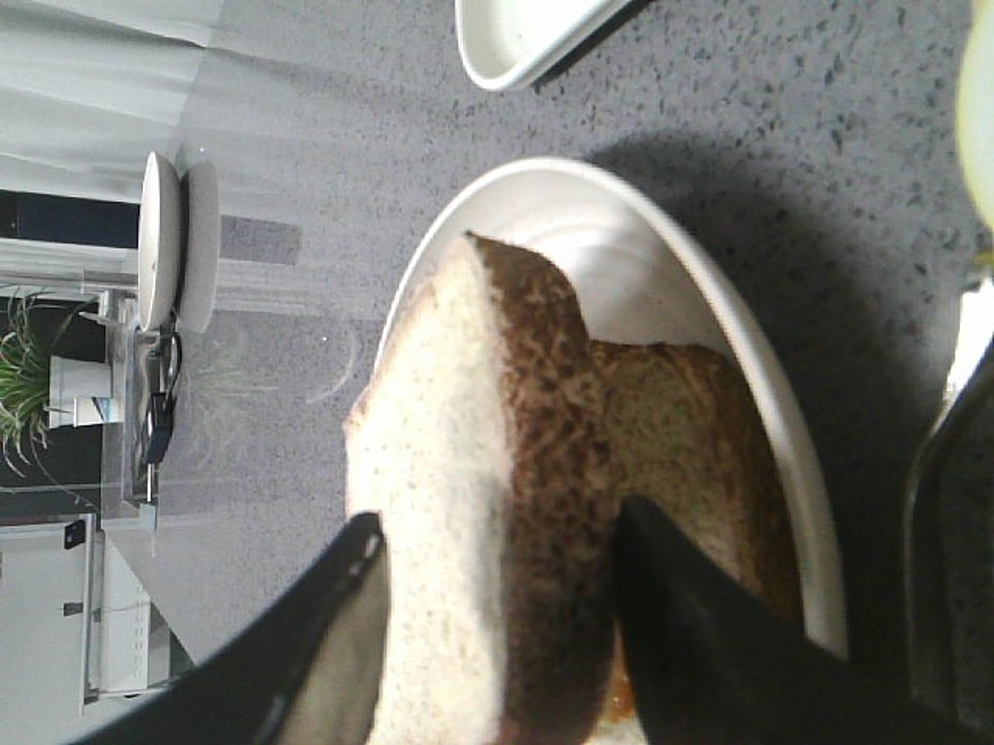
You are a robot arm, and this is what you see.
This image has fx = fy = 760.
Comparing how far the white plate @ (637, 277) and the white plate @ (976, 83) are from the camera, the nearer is the white plate @ (976, 83).
